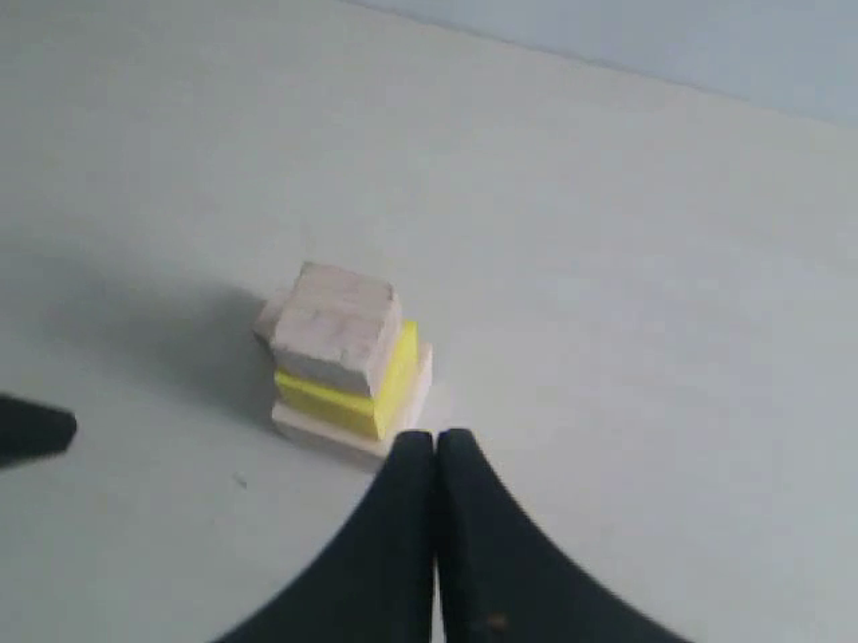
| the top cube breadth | 6 centimetres. |
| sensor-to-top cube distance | 33 centimetres. |
